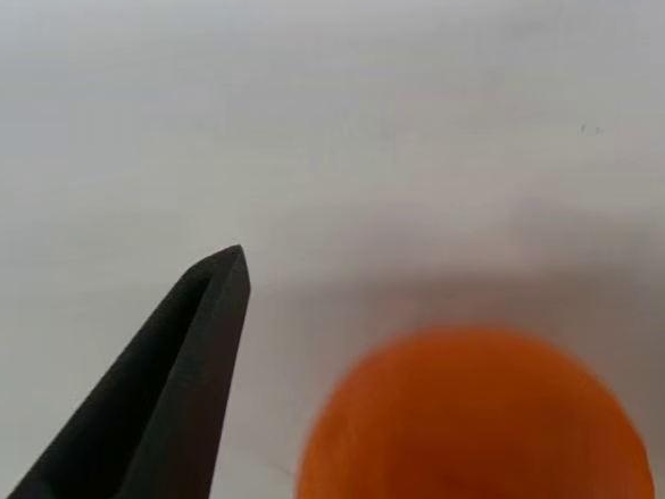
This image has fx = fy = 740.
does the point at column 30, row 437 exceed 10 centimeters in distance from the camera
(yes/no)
yes
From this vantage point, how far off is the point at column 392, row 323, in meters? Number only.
0.187
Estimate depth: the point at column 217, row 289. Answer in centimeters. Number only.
11.5
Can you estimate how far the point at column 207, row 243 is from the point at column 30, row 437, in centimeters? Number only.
8.5
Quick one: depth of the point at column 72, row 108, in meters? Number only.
0.191
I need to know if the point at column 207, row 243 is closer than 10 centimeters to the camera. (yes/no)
no
